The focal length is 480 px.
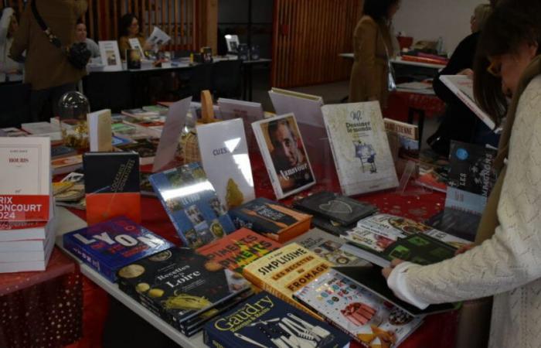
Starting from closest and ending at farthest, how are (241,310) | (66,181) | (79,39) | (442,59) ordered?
(241,310) < (66,181) < (79,39) < (442,59)

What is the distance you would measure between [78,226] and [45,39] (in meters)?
2.78

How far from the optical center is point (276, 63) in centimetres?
920

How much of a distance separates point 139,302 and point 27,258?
0.35m

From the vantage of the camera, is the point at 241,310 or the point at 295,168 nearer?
the point at 241,310

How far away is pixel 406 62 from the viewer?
6902 mm

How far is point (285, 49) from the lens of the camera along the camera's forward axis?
9.37 meters

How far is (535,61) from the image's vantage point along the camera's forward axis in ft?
2.92

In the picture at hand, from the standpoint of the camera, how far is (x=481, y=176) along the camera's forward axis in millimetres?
1562

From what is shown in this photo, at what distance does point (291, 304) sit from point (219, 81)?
4.98 metres

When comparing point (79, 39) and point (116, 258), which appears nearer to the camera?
point (116, 258)

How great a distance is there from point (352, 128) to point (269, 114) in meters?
0.53

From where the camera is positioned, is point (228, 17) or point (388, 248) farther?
point (228, 17)

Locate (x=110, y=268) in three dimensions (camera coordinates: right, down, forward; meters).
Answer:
(-0.39, 0.23, 1.17)

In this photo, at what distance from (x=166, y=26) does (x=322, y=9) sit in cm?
369

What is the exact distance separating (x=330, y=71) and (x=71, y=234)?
9.76 m

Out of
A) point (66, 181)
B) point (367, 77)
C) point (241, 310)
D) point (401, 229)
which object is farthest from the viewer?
point (367, 77)

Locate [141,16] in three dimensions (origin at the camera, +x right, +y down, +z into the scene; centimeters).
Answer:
(-201, -245, 747)

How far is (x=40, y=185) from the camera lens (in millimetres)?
1236

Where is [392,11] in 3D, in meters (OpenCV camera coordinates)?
(0.92, -1.22, 3.61)

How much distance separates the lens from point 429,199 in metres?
1.85

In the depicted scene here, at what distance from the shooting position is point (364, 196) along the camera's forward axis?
72.4 inches

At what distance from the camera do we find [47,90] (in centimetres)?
383
